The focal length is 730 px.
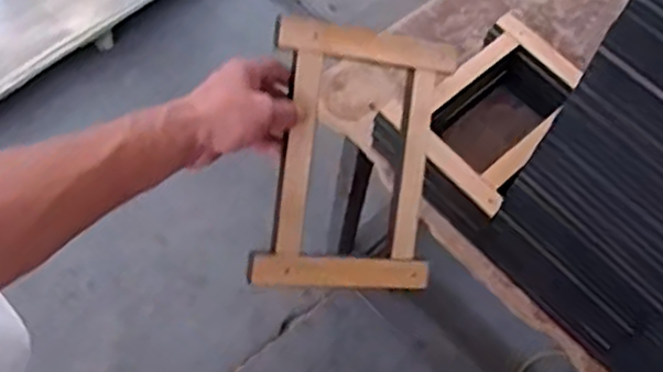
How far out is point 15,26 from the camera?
1.829 meters

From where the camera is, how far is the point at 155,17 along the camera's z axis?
6.370 ft

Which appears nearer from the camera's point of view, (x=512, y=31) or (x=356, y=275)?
(x=356, y=275)

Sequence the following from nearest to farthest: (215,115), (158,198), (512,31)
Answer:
1. (215,115)
2. (512,31)
3. (158,198)

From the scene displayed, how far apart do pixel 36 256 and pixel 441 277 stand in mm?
1084

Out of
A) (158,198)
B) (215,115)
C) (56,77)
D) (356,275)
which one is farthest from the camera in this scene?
(56,77)

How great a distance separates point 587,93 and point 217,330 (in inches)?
44.34

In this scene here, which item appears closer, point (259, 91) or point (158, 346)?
point (259, 91)

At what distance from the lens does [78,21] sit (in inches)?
70.99

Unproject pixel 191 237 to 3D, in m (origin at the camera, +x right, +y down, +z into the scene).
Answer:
(-0.313, 0.114, 1.610)

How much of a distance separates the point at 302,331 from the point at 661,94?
43.50 inches

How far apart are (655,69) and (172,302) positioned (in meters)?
1.226

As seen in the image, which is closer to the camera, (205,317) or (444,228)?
(444,228)

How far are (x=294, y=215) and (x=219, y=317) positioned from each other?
38.55 inches

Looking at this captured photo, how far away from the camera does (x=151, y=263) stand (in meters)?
1.572

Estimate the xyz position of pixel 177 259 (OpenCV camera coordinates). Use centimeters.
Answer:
(-33.8, 16.1, 159.1)

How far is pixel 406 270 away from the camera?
678mm

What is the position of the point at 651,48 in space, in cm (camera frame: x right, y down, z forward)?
(22.1, -9.5, 51.2)

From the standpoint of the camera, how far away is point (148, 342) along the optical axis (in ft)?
4.930

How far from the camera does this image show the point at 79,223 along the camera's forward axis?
47.8cm

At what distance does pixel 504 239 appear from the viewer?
2.701 ft

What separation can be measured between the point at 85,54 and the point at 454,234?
1.307 m

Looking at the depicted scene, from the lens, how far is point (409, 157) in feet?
2.225
